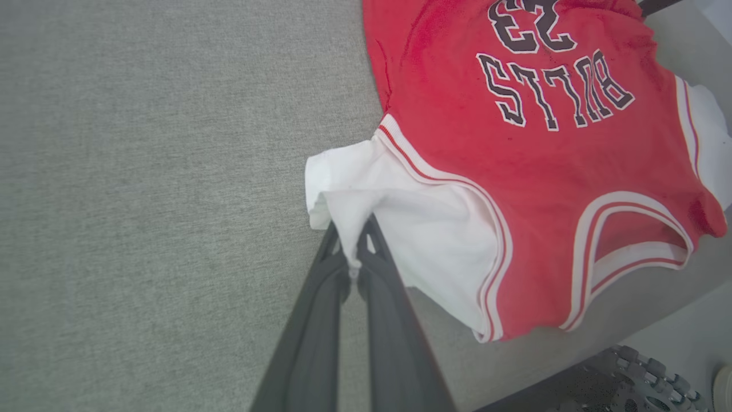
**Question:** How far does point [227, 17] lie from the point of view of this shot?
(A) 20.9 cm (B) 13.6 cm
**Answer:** A

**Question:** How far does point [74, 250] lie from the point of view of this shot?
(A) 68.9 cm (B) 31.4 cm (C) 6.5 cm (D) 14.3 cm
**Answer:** D

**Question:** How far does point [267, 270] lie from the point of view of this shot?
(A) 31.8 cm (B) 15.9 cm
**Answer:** B

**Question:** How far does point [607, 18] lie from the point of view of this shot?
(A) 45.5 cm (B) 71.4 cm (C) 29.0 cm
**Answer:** C

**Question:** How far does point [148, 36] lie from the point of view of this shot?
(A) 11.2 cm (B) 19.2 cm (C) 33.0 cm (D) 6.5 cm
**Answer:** B

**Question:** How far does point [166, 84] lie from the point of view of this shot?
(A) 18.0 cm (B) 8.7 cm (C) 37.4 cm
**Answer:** A

